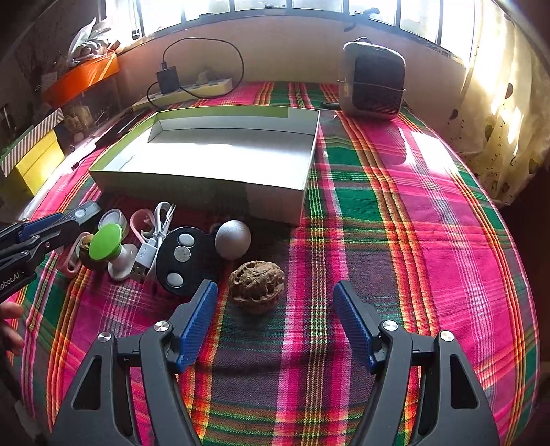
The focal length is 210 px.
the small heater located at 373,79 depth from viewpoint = 9.2in.
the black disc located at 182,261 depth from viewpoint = 4.7in.
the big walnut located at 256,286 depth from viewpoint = 4.0in.
